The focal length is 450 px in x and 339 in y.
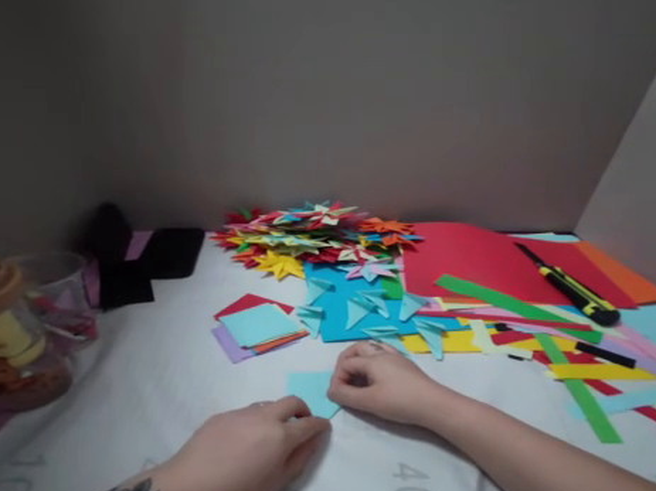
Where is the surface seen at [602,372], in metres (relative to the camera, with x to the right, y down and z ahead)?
(0.287, 0.178, 0.454)

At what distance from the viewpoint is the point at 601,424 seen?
39.2cm

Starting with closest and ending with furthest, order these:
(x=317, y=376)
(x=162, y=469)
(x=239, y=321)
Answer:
(x=162, y=469) → (x=317, y=376) → (x=239, y=321)

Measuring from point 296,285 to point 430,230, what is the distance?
0.895ft

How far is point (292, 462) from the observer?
1.032 feet

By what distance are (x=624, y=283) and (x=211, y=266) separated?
585 mm

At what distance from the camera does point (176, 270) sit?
63.1cm

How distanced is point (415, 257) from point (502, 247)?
0.493 feet

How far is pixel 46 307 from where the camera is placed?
488 mm

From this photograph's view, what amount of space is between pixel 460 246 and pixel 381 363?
1.187 feet

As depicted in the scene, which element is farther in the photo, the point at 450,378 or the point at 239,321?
the point at 239,321

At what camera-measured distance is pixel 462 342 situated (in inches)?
19.21

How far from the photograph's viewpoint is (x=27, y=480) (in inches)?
12.57

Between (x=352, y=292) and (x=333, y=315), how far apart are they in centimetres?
5.8

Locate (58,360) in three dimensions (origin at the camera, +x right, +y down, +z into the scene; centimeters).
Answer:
(-25.3, 14.4, 40.7)

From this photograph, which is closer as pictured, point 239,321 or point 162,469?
point 162,469

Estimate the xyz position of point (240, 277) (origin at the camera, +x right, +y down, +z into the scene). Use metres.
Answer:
(-0.120, 0.060, 0.610)

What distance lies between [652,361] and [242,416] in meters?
0.445

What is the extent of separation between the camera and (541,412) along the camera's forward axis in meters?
0.400

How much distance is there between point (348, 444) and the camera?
36.4 centimetres

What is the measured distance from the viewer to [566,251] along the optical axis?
71.6 cm

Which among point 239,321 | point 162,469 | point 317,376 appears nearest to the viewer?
point 162,469

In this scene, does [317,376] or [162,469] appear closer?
[162,469]
